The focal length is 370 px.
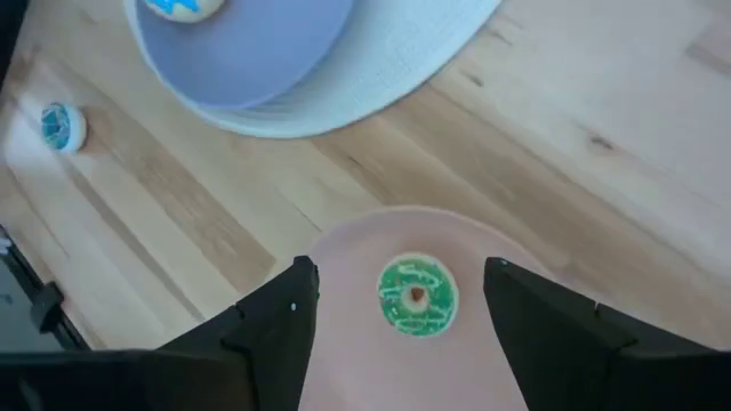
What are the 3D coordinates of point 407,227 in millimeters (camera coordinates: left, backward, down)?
(-24, -224, 11)

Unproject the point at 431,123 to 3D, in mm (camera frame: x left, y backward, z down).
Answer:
(-40, -229, -52)

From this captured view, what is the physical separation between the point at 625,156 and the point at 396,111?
0.129 meters

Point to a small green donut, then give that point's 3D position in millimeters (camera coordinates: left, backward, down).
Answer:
[416,296], at (-29, -217, 51)

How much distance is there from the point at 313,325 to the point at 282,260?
0.186m

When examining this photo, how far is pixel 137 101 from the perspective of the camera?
33.3cm

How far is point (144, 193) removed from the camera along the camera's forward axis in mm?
336

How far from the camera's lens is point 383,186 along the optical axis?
24.4 centimetres

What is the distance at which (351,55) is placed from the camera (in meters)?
0.245

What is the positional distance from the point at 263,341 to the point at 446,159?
0.601ft

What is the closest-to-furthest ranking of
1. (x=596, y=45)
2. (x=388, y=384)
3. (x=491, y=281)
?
(x=491, y=281), (x=596, y=45), (x=388, y=384)

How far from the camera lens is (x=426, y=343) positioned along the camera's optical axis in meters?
0.230

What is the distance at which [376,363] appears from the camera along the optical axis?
245 millimetres

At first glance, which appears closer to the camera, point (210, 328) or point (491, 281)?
point (210, 328)

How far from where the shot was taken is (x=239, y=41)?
0.276m

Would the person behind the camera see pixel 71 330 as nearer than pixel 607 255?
No

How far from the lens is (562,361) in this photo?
71mm

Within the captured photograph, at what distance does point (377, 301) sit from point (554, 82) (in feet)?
0.545
